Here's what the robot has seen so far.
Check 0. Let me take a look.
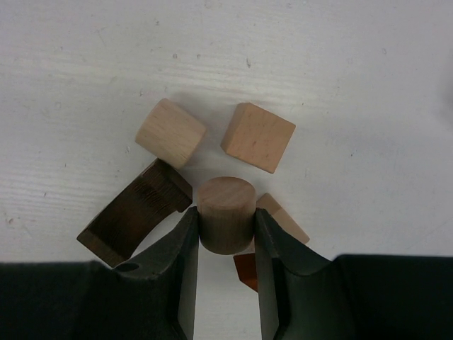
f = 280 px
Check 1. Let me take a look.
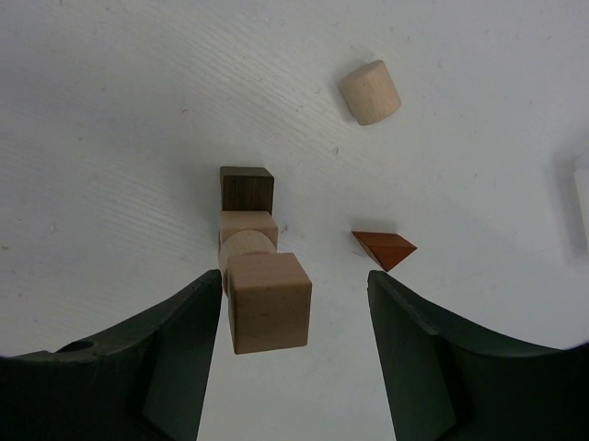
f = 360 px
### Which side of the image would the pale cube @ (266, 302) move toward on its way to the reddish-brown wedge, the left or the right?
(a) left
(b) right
(b) right

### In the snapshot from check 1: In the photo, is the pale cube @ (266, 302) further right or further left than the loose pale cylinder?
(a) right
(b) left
(b) left

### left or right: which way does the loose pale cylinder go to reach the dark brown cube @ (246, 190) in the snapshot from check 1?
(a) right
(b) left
(b) left

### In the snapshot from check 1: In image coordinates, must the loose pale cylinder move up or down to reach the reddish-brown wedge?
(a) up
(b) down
(b) down

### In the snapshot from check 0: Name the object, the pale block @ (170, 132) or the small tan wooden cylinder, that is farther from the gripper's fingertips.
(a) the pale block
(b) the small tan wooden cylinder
(a) the pale block

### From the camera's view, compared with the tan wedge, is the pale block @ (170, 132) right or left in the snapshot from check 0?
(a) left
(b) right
(a) left

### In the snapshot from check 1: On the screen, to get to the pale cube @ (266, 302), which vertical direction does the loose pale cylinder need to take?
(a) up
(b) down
(b) down

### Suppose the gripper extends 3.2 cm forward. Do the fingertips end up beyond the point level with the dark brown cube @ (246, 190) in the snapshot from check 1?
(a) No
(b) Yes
(a) No

